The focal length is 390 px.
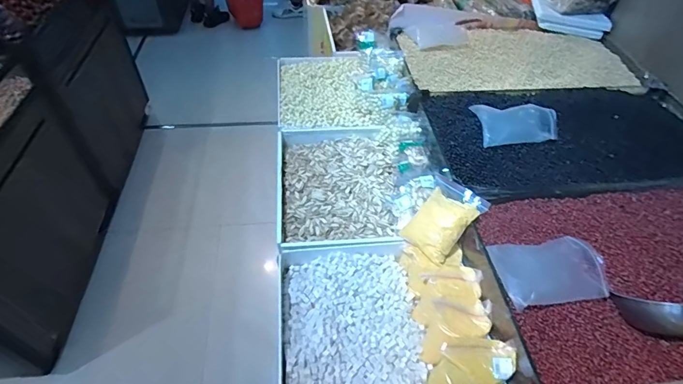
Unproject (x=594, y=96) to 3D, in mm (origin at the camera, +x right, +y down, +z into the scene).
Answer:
(696, -263, 1064)

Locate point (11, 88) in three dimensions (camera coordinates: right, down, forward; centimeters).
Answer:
(-107.0, -33.5, 125.5)

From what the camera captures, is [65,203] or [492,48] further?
[65,203]

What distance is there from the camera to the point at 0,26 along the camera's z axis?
129.6cm

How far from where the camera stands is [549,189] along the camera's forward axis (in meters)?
0.886

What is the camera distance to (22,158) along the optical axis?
1263 mm

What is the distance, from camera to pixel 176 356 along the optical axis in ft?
5.116

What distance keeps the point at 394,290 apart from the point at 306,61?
2.976 feet

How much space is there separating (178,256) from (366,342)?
1283 millimetres

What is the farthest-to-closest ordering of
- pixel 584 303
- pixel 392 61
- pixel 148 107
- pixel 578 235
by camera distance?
pixel 148 107
pixel 392 61
pixel 578 235
pixel 584 303

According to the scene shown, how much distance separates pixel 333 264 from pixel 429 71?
0.691 metres

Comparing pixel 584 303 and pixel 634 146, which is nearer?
pixel 584 303

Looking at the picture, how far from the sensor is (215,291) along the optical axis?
1721 millimetres

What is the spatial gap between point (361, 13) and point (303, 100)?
581mm

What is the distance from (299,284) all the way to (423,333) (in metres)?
0.281

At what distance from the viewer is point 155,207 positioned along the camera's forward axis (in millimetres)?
1944

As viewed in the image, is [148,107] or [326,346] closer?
[326,346]

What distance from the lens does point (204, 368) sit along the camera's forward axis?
1.523 metres

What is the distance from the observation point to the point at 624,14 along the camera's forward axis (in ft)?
4.365

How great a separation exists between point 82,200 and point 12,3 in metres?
0.764

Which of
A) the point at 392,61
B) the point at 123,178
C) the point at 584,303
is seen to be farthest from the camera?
the point at 123,178

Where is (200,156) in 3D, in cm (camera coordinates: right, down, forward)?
(-76.5, -19.2, 209.1)

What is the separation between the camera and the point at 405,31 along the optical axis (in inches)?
52.15
